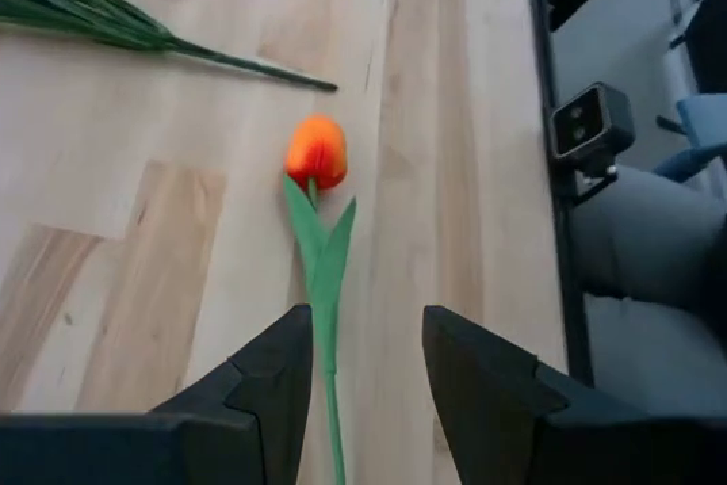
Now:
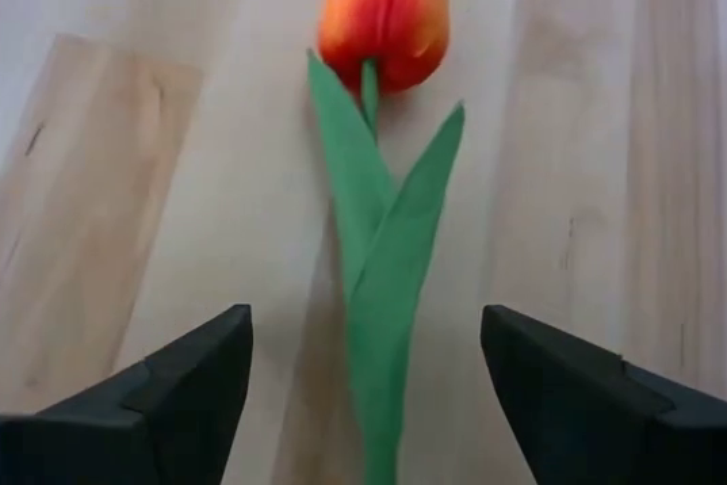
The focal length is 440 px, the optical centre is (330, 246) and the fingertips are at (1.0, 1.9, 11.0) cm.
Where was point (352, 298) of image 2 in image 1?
[310, 289]
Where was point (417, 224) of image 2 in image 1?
[338, 255]
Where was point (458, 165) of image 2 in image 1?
[354, 227]
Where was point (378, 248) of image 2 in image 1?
[320, 265]
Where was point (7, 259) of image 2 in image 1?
[134, 278]
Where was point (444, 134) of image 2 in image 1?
[347, 212]
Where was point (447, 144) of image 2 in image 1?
[349, 217]
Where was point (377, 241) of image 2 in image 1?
[320, 261]
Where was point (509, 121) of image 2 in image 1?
[378, 203]
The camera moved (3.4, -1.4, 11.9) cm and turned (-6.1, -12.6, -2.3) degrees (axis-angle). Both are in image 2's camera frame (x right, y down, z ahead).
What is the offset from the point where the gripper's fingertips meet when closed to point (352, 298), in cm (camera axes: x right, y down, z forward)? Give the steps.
Same point in image 1: (310, 289)
Lens distortion: small
Corrected for the turn = (310, 289) rotated by (6.1, 12.6, 2.3) degrees = (407, 243)
Parallax in x = 407 - 352 = 55 px
Pixels from centre = 407 - 330 = 77 px
Depth = (focal length × move right - pixels from centre × move ahead) / parallax = (440 × 3.4 - 77 × 11.9) / 55 = (1496 - 916.3) / 55 = 579.7 / 55 = 10.5 cm
Right of the camera = (x - centre x) × depth / focal length = (352 - 330) × 10.5 / 440 = 0.5 cm
Down from the camera = (y - centre y) × depth / focal length = (298 - 246) × 10.5 / 440 = 1.2 cm
From the fingertips = (right, down, depth) - fingertips = (0.5, 1.2, 10.5) - (1.0, 1.9, 11.0) = (-0.5, -0.7, -0.5) cm
Between the fingers? yes
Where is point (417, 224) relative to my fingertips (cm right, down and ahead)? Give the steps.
Same point in image 1: (338, 255)
Lens distortion: small
Corrected for the turn = (338, 255) rotated by (6.1, 12.6, 2.3) degrees = (438, 210)
Parallax in x = 438 - 417 = 21 px
Pixels from centre = 438 - 330 = 108 px
Depth = (focal length × move right - pixels from centre × move ahead) / parallax = (440 × 3.4 - 108 × 11.9) / 21 = (1496 - 1285.2) / 21 = 210.8 / 21 = 10.0 cm
Right of the camera = (x - centre x) × depth / focal length = (417 - 330) × 10.0 / 440 = 2.0 cm
Down from the camera = (y - centre y) × depth / focal length = (224 - 246) × 10.0 / 440 = -0.5 cm
From the fingertips = (right, down, depth) - fingertips = (2.0, -0.5, 10.0) - (1.0, 1.9, 11.0) = (1.0, -2.4, -1.0) cm
Between the fingers? no
